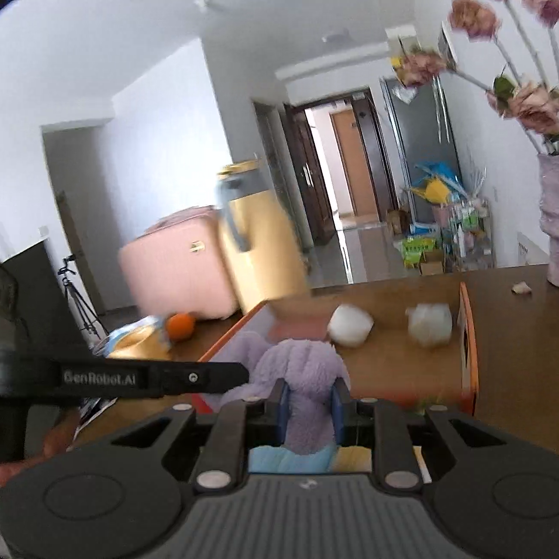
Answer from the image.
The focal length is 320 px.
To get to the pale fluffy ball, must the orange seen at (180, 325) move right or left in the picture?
Right.
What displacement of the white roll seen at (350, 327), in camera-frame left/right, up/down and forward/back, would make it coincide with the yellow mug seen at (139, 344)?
36.3 cm to the left, 3.7 cm down, 5.5 cm forward.
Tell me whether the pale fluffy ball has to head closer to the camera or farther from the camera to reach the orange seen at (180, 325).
Farther.
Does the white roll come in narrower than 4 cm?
Nope.
